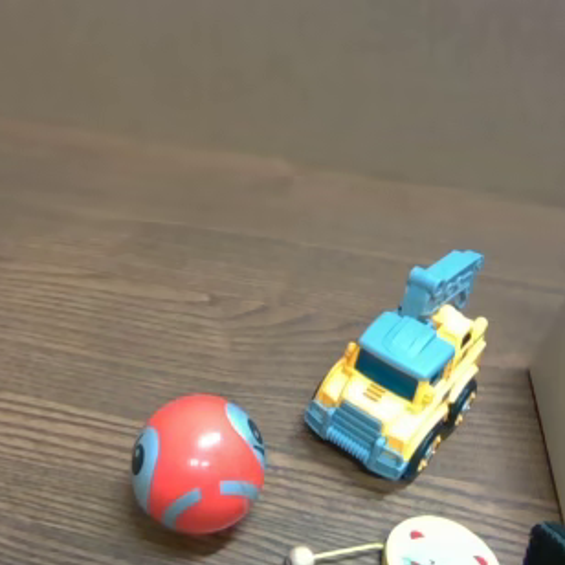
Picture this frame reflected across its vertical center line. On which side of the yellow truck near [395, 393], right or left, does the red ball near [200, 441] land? right
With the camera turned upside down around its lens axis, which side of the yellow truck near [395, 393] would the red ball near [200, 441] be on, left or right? right
